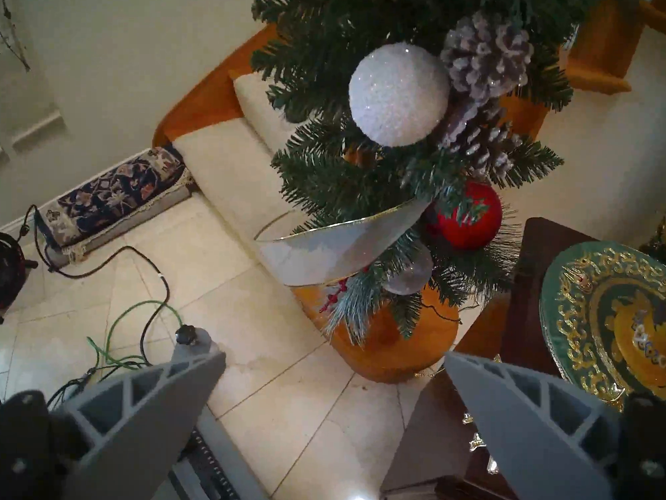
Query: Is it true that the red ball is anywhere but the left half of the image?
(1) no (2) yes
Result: 2
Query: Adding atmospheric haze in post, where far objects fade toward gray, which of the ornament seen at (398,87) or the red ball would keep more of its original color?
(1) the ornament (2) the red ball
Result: 1
